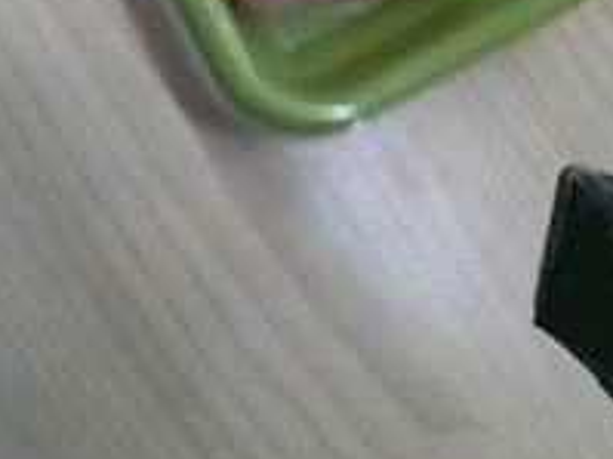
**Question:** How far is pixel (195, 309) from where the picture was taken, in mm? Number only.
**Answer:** 162

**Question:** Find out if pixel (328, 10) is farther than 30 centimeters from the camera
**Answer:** no

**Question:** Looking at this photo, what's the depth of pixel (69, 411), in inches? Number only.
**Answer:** 6.4

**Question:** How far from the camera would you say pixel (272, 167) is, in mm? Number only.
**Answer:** 159

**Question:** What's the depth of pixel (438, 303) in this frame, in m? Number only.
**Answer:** 0.175

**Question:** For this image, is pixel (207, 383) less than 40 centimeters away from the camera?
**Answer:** yes

